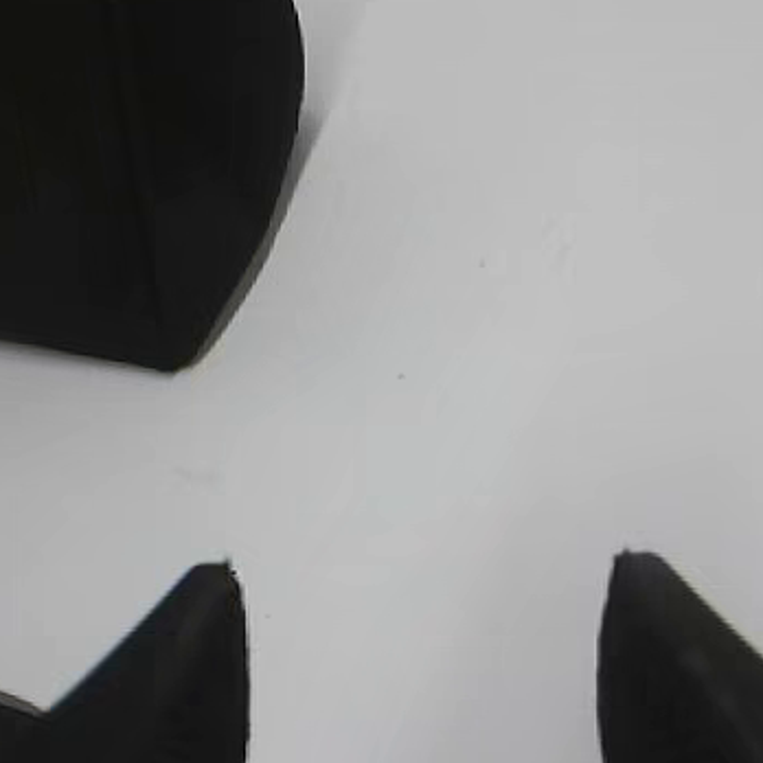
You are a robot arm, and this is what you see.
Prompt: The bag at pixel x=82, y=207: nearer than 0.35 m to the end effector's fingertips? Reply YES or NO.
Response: YES

